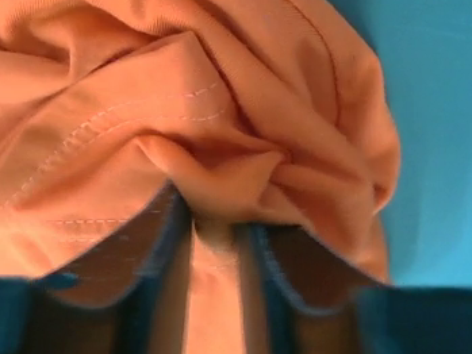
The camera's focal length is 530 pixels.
State the distance between the gripper fingertips and the shirt @ x=107, y=89.
a: 4 centimetres
b: 2 centimetres
Answer:
a
